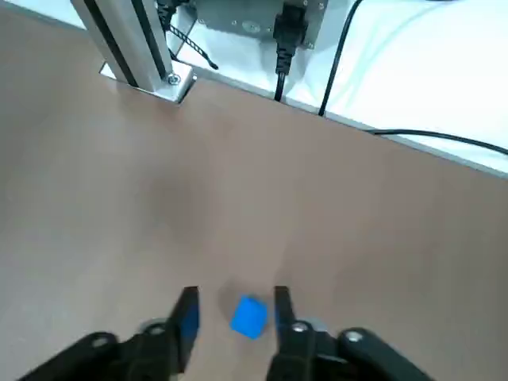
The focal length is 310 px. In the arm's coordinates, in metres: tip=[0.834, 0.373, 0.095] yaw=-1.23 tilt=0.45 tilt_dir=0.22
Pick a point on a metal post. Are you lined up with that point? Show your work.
Metal post: at (134, 48)
Spot straight below the gripper: (238, 298)
Gap right in the image ≈ -0.077 m
Gap up in the image ≈ 0.172 m
Image right, in the arm's axes = (cos(yaw), sin(yaw)) = (cos(-1.23), sin(-1.23)) = (0.334, -0.942)
Image up, in the arm's axes = (-sin(yaw), cos(yaw)) = (0.942, 0.334)
Move = gap right × image right + gap up × image up = -0.077 × (0.334, -0.942) + 0.172 × (0.942, 0.334) = (0.136, 0.130) m
New position = tip + move = (0.834, 0.373) + (0.136, 0.130) = (0.970, 0.503) m
Distance to move = √(0.136² + 0.130²) = 0.188 m
Lined up (within 0.02 m)? 0.188 ≥ 0.02, so no
